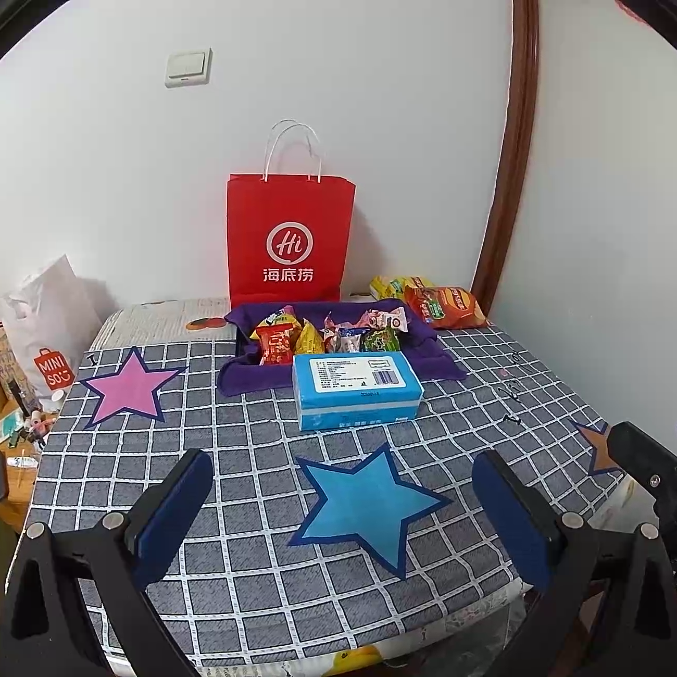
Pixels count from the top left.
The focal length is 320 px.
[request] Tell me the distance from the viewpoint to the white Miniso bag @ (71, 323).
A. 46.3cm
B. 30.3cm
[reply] A
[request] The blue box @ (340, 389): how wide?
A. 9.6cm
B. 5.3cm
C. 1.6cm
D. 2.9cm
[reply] A
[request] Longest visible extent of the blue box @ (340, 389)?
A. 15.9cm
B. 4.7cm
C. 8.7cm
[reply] A
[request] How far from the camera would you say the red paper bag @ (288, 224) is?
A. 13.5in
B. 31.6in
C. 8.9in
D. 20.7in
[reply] D
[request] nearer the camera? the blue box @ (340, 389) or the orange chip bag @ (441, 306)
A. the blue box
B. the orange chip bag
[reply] A
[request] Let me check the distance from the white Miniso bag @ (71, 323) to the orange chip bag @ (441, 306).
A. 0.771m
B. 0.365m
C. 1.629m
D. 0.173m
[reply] A
